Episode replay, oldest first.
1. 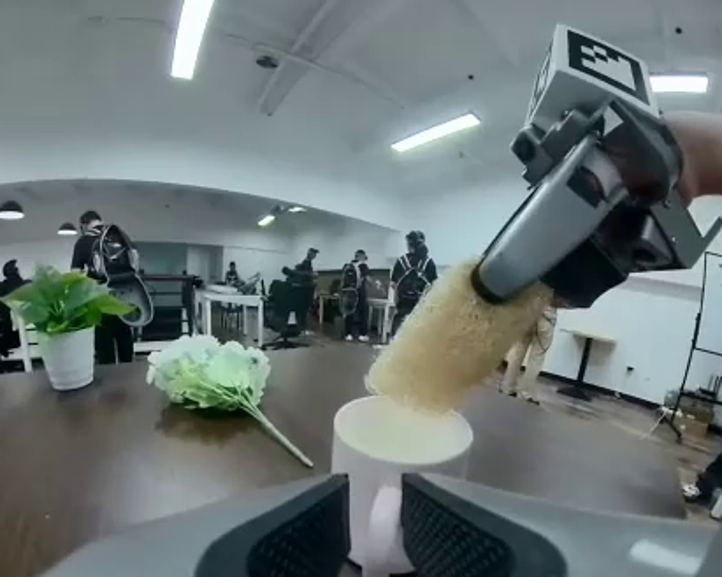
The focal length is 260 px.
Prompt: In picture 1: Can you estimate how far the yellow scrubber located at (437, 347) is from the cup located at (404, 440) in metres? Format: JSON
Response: {"result_m": 0.06}

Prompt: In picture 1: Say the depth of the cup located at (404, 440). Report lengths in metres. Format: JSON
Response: {"result_m": 0.13}

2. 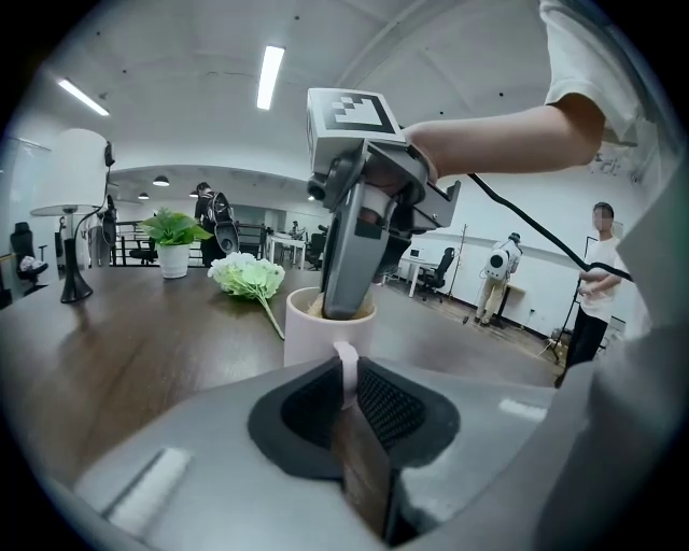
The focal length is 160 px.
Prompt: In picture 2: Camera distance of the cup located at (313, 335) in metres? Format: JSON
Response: {"result_m": 0.12}

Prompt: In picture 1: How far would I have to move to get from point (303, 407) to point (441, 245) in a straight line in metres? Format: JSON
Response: {"result_m": 4.24}

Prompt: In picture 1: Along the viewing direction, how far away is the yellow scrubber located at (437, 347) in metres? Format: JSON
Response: {"result_m": 0.13}

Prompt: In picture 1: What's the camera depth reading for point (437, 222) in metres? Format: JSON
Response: {"result_m": 4.32}

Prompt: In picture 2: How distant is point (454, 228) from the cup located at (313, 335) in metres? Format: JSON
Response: {"result_m": 3.96}

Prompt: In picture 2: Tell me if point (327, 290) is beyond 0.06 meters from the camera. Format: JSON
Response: {"result": true}

